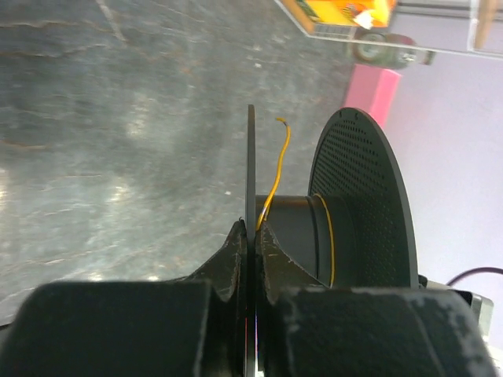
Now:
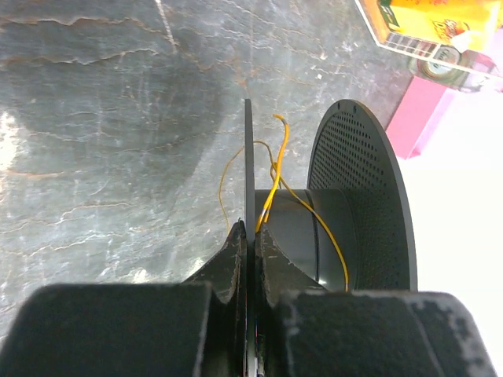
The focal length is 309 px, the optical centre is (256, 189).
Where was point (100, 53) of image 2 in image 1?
[64, 48]
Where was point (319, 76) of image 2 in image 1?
[257, 65]
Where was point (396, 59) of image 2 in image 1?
[332, 49]
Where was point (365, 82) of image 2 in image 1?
[306, 70]
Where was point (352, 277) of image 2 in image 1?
moved
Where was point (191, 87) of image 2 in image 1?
[142, 75]
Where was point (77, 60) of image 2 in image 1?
[47, 54]
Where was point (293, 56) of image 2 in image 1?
[229, 48]
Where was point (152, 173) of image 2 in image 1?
[121, 149]
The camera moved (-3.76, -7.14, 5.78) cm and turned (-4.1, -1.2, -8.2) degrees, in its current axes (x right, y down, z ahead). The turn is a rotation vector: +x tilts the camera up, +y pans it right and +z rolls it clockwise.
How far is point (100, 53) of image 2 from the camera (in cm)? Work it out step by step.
Match in image 1: (64, 48)
Lens distortion: small
Corrected for the turn = (64, 48) rotated by (4.1, 1.2, 8.2) degrees = (90, -4)
Parallax in y = -4 − 53 = -57 px
Pixels from centre = -4 − 189 = -193 px
Depth = (focal length × move down − pixels from centre × move ahead) ÷ parallax = (309 × (-7.14) − (-193) × 5.78) ÷ (-57) = (-2206.26 − (-1115.54)) ÷ (-57) = -1090.72 ÷ (-57) = 19.1 cm
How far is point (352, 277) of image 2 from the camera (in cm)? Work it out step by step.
Match in image 1: it moved, so can't triangulate
Estimated depth ≈ 16.5 cm
